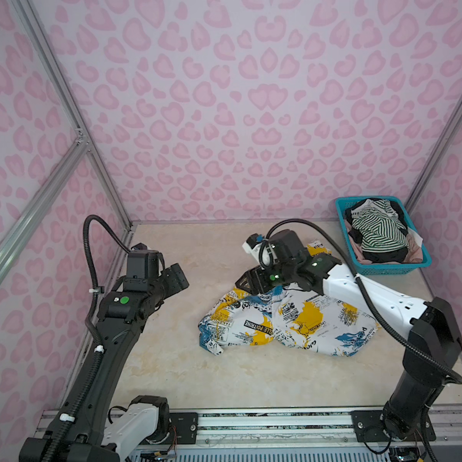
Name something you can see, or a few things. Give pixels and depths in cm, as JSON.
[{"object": "green white striped garment", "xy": [379, 226], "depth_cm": 100.1}, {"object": "black garment in basket", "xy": [394, 255], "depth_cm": 97.9}]
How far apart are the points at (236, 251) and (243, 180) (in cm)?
27.6
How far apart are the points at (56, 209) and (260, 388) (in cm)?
78.6
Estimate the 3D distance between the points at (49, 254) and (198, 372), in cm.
54.2
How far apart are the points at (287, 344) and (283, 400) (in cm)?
14.9
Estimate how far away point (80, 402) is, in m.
0.40
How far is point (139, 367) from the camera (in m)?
0.85
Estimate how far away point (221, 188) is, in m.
1.14
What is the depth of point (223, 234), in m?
1.20
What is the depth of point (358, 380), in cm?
82.8
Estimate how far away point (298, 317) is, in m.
0.91
